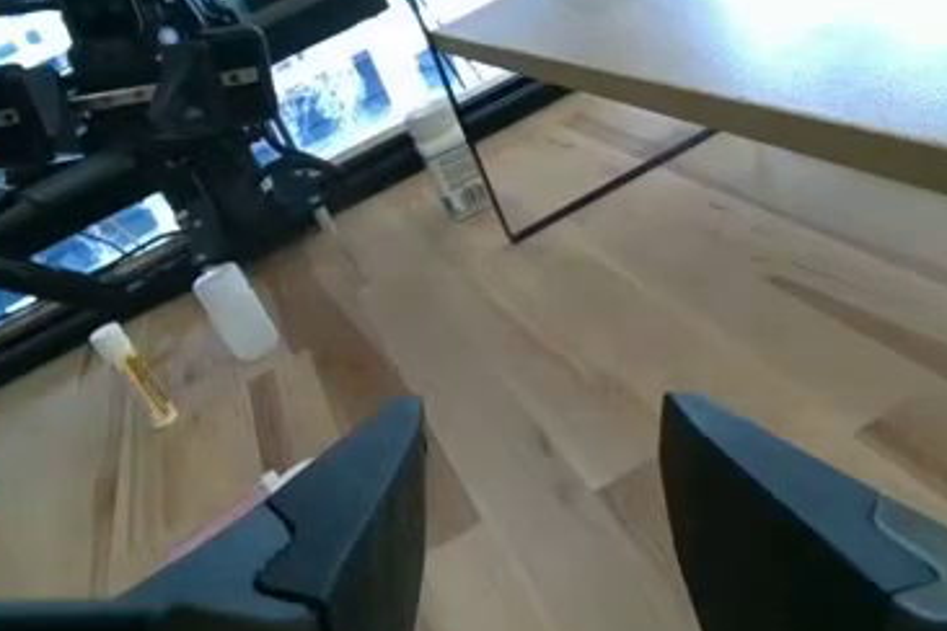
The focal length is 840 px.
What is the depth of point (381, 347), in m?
0.510
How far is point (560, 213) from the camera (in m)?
0.578
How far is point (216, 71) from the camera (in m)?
0.561
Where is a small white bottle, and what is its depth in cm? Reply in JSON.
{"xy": [435, 130], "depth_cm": 60.5}
